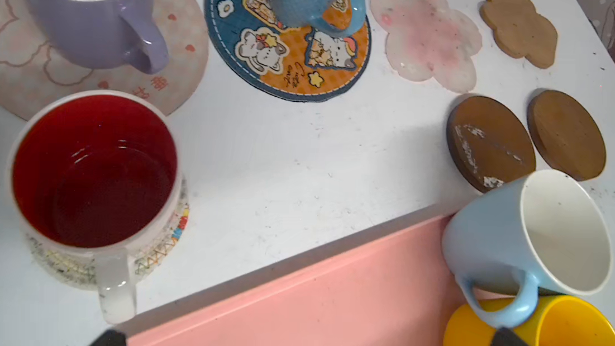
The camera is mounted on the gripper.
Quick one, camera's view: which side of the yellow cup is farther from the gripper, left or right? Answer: Right.
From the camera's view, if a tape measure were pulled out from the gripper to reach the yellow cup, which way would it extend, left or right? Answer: Right.
